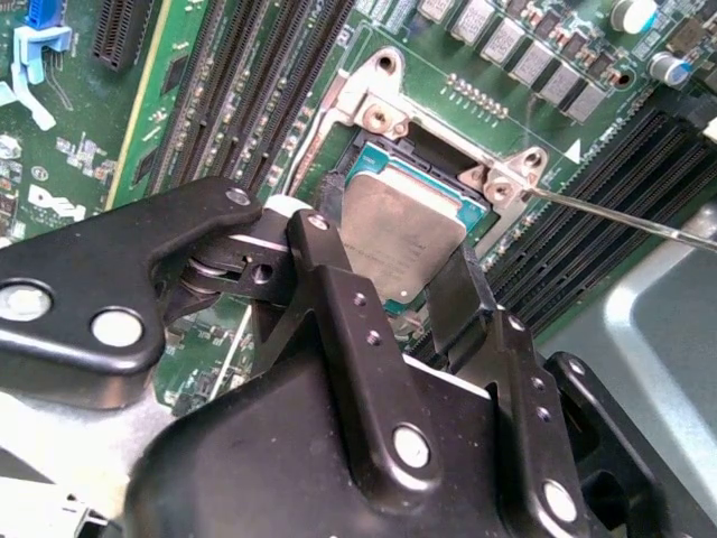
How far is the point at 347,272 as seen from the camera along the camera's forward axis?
0.300 ft

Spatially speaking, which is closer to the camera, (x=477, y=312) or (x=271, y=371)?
(x=271, y=371)

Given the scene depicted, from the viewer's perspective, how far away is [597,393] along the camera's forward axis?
0.108 m

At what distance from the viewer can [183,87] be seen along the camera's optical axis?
12.7 cm

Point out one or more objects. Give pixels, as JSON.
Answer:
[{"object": "wire lever", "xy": [627, 219]}]

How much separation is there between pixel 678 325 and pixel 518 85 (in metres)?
0.098

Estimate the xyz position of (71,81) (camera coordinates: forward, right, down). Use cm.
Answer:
(13.1, -8.6, -5.5)

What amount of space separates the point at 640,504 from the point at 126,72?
0.169 m

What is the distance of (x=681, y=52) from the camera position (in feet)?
0.398

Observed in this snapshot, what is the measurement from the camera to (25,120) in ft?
0.453

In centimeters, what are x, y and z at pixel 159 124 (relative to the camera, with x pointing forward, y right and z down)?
(12.5, -5.6, -4.0)

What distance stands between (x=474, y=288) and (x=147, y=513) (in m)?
0.100

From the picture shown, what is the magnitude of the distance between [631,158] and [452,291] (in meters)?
0.071

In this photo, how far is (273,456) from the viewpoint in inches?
2.28

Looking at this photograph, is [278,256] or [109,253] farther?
[278,256]

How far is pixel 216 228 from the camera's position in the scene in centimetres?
9.4

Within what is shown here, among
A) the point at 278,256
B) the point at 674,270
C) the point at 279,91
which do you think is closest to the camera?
the point at 278,256

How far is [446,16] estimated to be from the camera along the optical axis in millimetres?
116
